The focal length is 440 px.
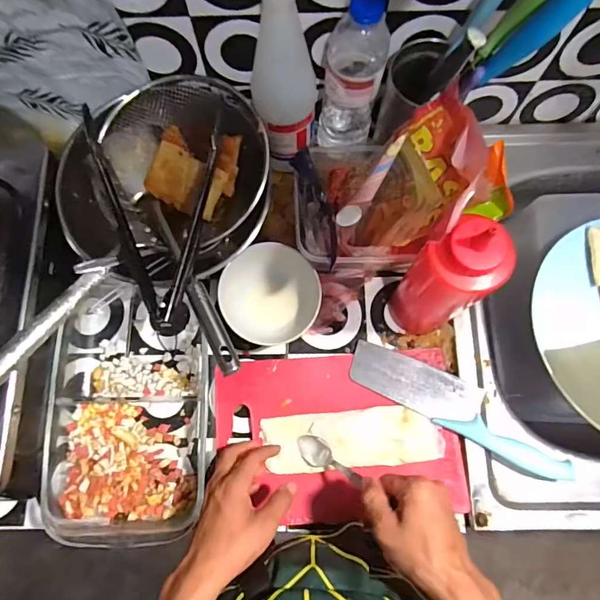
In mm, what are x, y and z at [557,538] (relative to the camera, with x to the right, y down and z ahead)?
(694, 643, 1212)

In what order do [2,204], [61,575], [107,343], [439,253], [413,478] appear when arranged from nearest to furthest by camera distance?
[439,253] < [413,478] < [2,204] < [107,343] < [61,575]

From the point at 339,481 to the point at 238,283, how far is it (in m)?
0.259

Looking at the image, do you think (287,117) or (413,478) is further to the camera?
(287,117)

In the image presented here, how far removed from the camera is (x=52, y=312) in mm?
442

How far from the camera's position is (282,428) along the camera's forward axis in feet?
1.718

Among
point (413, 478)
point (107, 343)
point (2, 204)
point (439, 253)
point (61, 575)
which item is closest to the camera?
point (439, 253)

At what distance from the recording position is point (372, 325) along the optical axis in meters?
0.558

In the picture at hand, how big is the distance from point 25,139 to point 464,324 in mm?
655

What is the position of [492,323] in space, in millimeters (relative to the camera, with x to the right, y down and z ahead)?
(271, 33, 627)

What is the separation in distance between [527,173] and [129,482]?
2.094 ft

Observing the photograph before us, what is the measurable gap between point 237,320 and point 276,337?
0.196 feet

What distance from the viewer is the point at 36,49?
0.473 metres

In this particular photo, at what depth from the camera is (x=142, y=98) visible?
0.527 metres

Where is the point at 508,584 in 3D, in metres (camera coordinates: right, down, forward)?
(0.554, 0.757, 1.193)

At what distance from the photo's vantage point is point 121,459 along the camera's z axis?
0.504m

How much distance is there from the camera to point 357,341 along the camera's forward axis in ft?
1.810

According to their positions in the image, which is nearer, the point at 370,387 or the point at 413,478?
the point at 413,478

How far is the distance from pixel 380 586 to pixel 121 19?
597 millimetres

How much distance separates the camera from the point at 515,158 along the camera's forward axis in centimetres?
60.2

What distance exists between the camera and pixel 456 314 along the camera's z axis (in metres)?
0.546

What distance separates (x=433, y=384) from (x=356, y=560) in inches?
8.21
